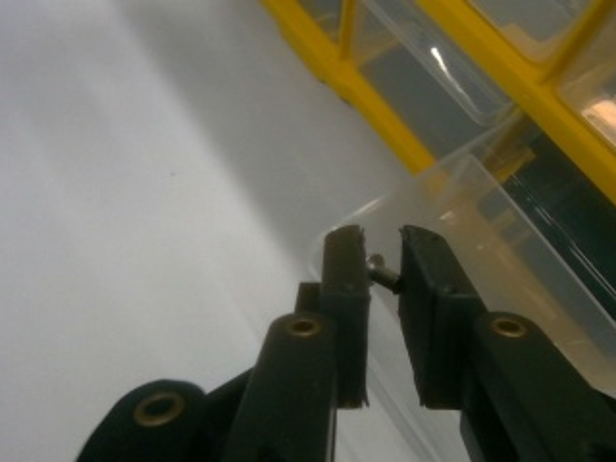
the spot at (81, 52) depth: 0.31 m
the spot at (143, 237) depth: 0.26 m
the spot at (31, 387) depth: 0.23 m
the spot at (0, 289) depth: 0.24 m
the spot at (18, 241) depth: 0.25 m
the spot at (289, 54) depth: 0.31 m
